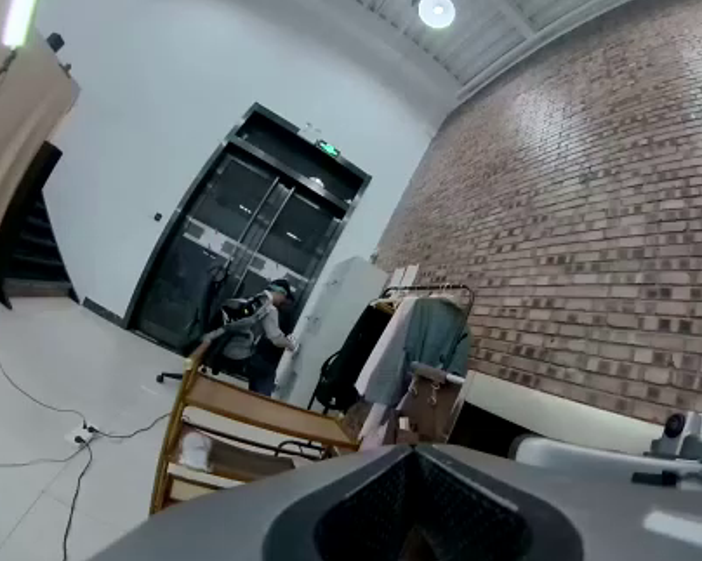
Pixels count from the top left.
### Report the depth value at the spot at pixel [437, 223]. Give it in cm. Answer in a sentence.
Seen from the camera, the spot at pixel [437, 223] lies at a depth of 242.9 centimetres.

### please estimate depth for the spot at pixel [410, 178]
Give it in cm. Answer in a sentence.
Relative to the camera, the spot at pixel [410, 178] sits at a depth of 408.7 centimetres.

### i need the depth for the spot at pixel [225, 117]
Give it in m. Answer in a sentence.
Measured from the camera, the spot at pixel [225, 117] is 3.265 metres away.

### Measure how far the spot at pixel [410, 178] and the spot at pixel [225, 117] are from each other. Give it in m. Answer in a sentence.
The spot at pixel [225, 117] lies at a distance from the spot at pixel [410, 178] of about 2.815 metres.

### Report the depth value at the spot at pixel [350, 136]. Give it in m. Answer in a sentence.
The range from the camera to the spot at pixel [350, 136] is 3.802 metres.

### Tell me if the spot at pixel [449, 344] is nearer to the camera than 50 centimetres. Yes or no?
no

